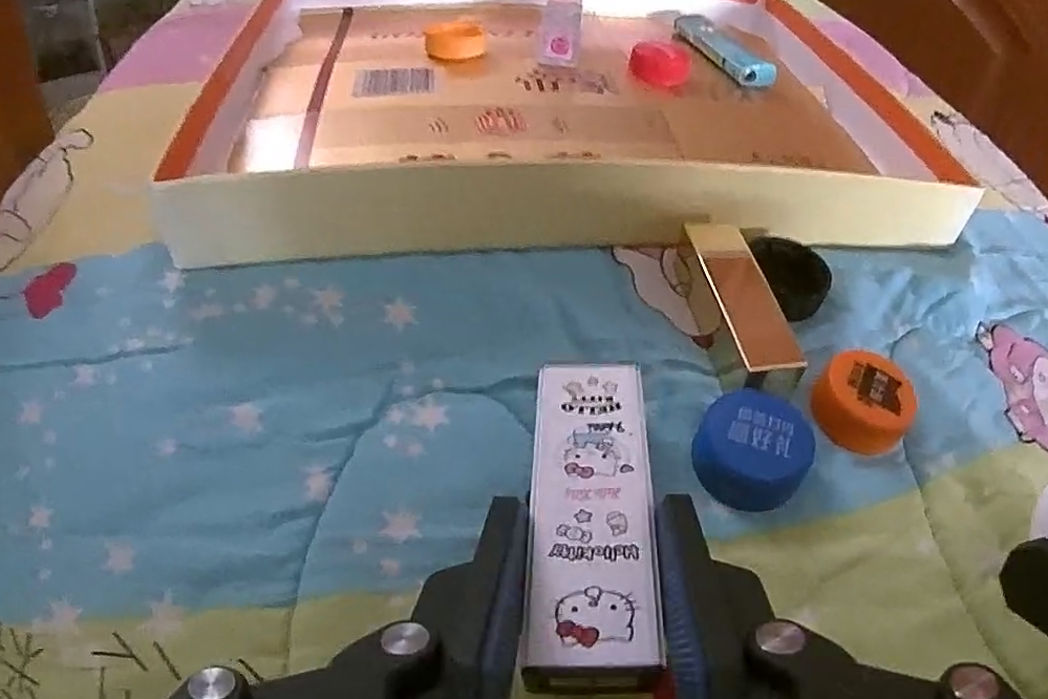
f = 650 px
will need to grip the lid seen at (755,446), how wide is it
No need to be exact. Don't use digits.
Three centimetres
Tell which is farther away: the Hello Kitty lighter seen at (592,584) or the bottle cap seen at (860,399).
The bottle cap
